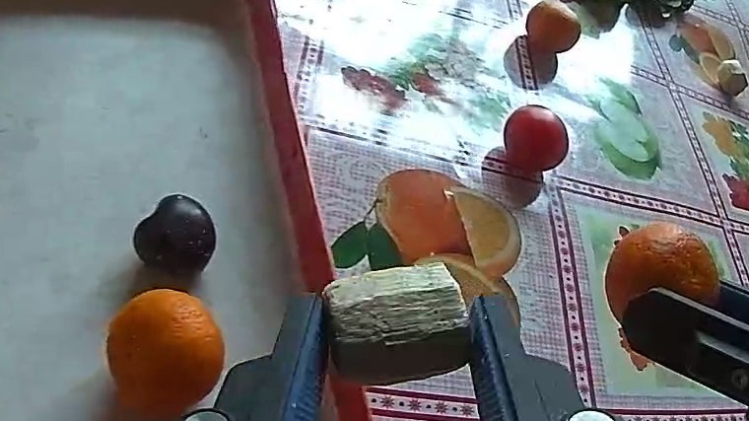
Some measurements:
Quick one: is the red tomato under 0.07 metres wide? Answer yes or no.
=> yes
From the camera, how far is the red-rimmed white tray?
=> 0.217 metres or so.
How distant is the small orange fruit located at (166, 341) from the red tomato located at (532, 132)?
=> I'd say 0.192 metres.
